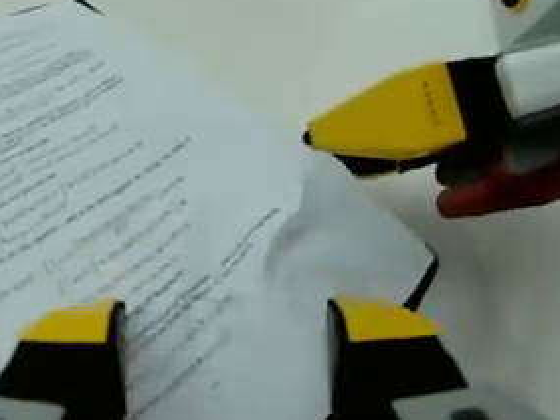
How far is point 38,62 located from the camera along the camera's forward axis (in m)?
0.201

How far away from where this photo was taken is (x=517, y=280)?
0.697ft

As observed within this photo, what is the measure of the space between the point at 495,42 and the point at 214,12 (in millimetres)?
396

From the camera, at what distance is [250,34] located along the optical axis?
30.5 centimetres

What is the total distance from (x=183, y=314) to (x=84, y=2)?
0.266m

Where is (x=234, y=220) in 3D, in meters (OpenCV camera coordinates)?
(-0.019, 0.005, 0.175)

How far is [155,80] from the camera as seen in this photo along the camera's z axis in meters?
0.220

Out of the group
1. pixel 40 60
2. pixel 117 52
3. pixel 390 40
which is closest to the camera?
pixel 40 60

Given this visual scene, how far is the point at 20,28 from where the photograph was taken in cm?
21.6

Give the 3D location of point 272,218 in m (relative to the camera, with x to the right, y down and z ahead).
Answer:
(-0.003, 0.004, 0.180)

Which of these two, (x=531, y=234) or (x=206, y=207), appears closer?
(x=206, y=207)

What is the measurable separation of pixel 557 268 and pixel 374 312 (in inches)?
7.81

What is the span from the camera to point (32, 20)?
0.738 feet

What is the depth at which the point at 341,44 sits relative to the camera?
1.099 feet

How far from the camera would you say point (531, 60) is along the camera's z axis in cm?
11.4

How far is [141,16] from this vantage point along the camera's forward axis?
281 mm

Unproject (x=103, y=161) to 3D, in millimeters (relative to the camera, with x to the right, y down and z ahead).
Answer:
(-78, -20, 173)

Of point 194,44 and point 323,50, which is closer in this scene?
point 194,44

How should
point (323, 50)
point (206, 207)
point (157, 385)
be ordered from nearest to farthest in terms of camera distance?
point (157, 385) → point (206, 207) → point (323, 50)

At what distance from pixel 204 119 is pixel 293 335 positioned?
119mm

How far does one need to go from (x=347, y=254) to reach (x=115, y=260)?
0.309 feet

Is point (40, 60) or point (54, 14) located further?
point (54, 14)
